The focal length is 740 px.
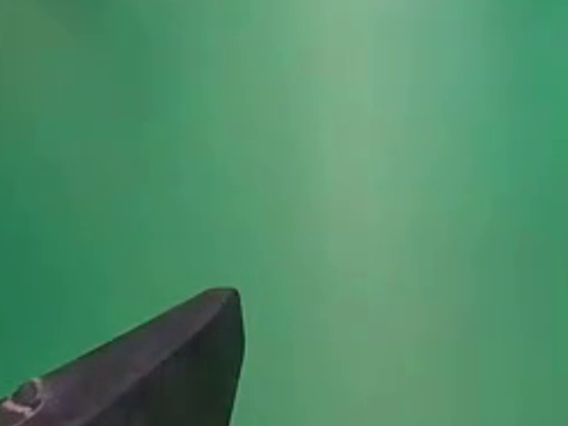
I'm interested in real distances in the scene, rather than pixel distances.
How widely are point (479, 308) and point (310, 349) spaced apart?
67 millimetres

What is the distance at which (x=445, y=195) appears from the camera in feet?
1.023

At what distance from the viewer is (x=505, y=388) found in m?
0.262

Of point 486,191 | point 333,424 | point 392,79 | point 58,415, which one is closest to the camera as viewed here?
point 58,415

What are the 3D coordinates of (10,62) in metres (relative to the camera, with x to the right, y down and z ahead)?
(-0.135, -0.076, 0.409)

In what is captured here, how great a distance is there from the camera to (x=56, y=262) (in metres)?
0.334

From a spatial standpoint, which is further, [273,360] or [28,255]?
[28,255]

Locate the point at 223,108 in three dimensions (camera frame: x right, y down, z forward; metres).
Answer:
(-0.027, -0.049, 0.364)

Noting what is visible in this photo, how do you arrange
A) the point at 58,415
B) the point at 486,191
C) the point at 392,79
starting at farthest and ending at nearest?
the point at 392,79 → the point at 486,191 → the point at 58,415

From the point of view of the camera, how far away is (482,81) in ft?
1.126

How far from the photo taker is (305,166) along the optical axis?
33.6 centimetres

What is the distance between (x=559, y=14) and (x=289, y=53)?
13.8 cm

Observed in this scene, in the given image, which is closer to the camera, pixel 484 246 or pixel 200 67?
pixel 484 246

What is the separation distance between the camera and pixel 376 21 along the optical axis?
1.237 feet

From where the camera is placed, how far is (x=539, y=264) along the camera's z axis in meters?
0.286

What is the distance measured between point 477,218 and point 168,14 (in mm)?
204

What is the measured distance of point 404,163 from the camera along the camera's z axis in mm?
325

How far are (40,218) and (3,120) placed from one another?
6.6 centimetres

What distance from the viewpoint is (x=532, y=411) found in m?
0.255

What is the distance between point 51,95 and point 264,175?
4.84 inches

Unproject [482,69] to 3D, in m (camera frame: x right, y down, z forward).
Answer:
(0.095, -0.069, 0.347)

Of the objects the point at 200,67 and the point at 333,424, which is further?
the point at 200,67

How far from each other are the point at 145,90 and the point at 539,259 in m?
0.207
